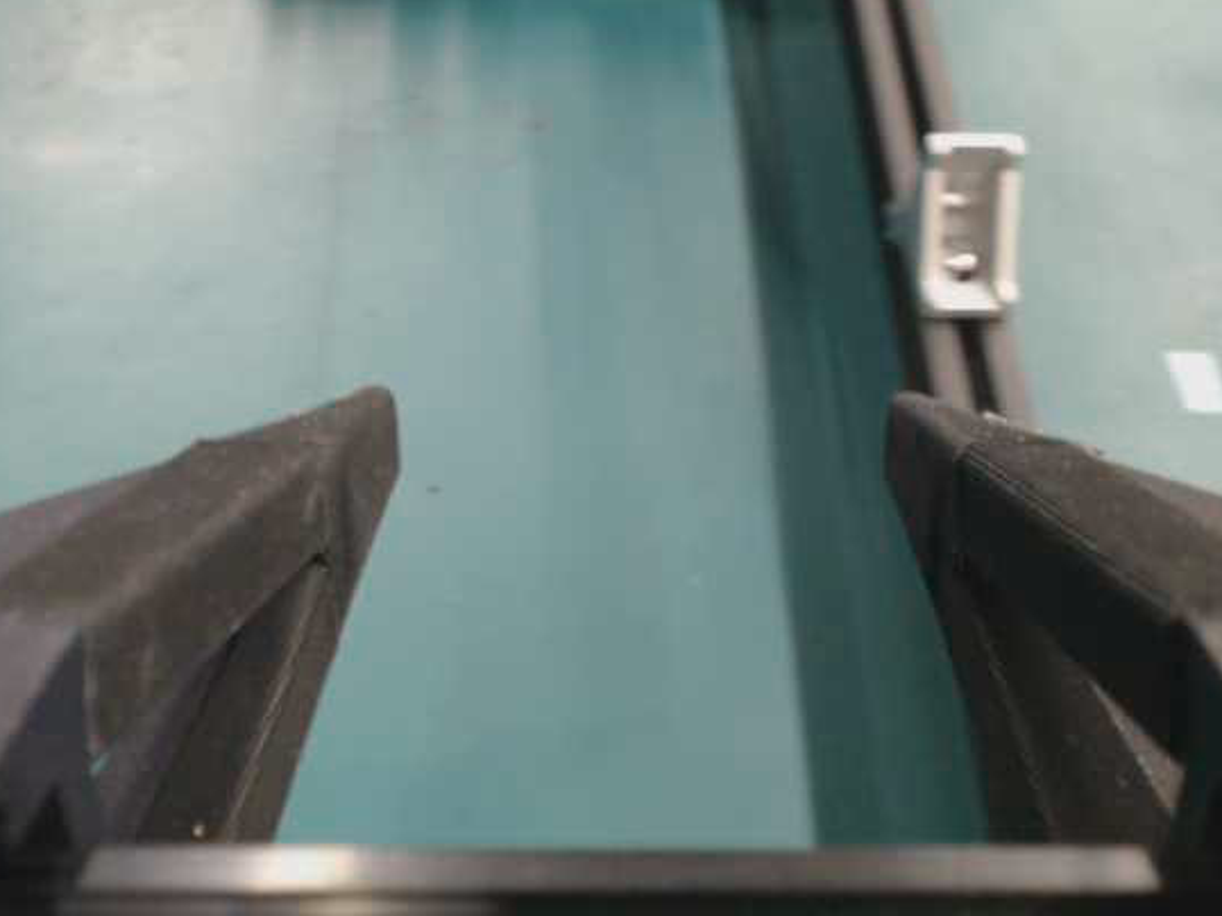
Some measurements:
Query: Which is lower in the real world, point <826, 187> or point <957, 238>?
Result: point <826, 187>
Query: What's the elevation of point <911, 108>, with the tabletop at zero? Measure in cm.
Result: 3.1 centimeters
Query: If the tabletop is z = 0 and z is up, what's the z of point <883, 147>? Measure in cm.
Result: 3.3 centimeters
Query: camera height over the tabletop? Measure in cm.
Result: 26.1 centimeters
